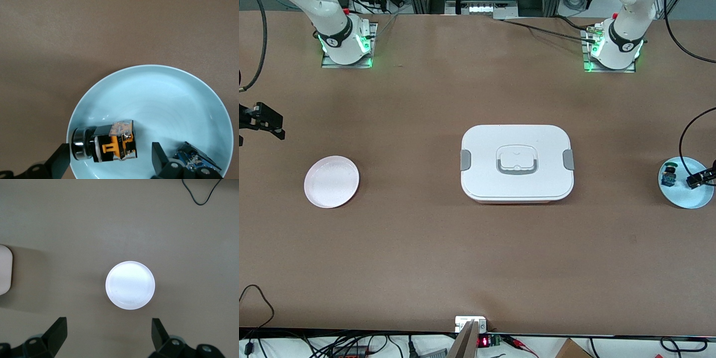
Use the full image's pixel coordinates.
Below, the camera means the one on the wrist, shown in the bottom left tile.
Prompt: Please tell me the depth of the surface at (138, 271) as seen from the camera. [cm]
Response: That's 54.5 cm.

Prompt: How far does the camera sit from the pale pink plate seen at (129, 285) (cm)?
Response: I'd say 55.3 cm.

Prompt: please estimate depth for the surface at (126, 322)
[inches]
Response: Around 22.5 in.

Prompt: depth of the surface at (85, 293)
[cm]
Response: Its depth is about 56.9 cm.

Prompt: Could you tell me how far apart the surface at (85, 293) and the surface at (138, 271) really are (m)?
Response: They're about 0.227 m apart.

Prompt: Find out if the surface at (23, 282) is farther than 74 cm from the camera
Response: No

